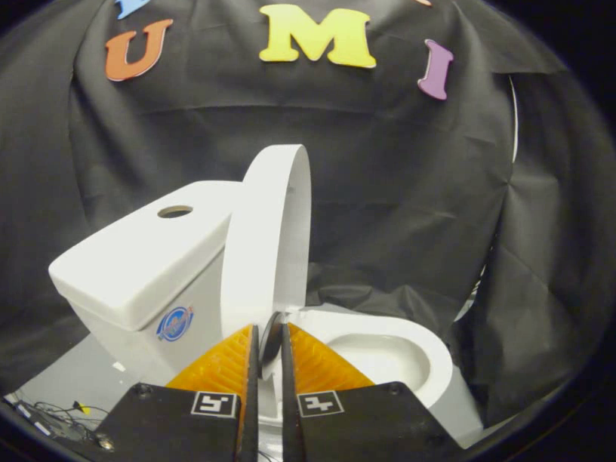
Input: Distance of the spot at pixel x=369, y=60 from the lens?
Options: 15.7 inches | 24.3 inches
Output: 24.3 inches
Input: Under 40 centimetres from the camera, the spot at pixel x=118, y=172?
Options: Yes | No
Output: No
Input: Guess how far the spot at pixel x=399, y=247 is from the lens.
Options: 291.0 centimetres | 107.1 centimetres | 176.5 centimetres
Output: 107.1 centimetres
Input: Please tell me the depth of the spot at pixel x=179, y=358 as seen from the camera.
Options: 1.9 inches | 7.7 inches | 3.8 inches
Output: 7.7 inches
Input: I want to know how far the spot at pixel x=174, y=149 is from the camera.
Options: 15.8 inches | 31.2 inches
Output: 31.2 inches
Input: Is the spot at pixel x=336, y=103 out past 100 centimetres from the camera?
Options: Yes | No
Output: No
